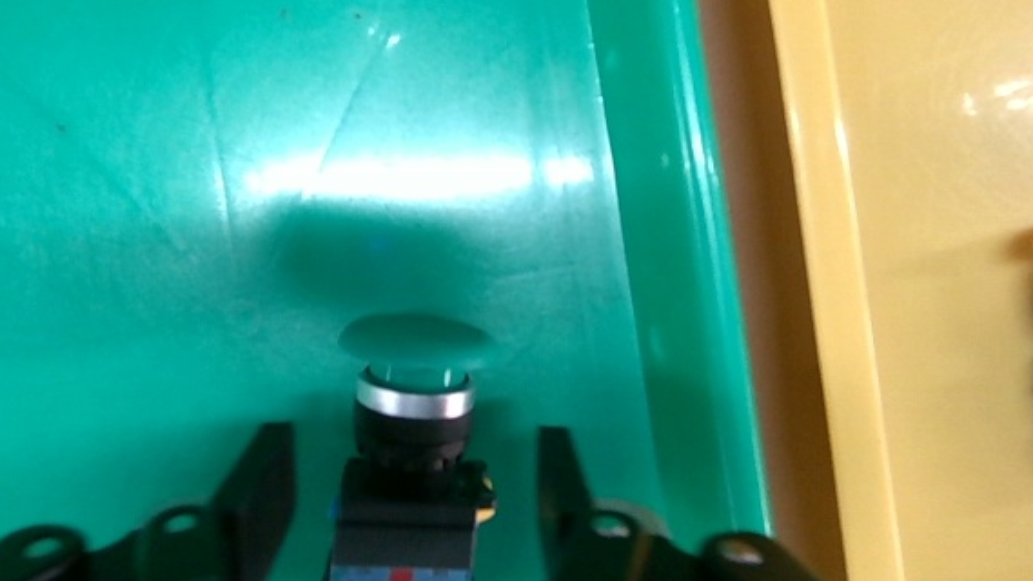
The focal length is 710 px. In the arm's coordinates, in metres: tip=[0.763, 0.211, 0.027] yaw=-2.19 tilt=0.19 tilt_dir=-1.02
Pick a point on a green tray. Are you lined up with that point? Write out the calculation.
Green tray: pixel (265, 55)
Where the gripper would land: (419, 460)
Offset right in the picture ≈ -0.039 m
Offset up in the picture ≈ 0.103 m
Picture right, in the arm's axes = (cos(yaw), sin(yaw)) = (cos(-2.19), sin(-2.19)) = (-0.580, -0.814)
Picture up, in the arm's axes = (-sin(yaw), cos(yaw)) = (0.814, -0.580)
Move = offset right × picture right + offset up × picture up = -0.039 × (-0.580, -0.814) + 0.103 × (0.814, -0.580) = (0.106, -0.028) m
Target = tip + move = (0.763, 0.211) + (0.106, -0.028) = (0.869, 0.183) m
Length of the move = √(0.106² + (-0.028)²) = 0.110 m
Lined up (within 0.02 m)? 0.110 ≥ 0.02, so no
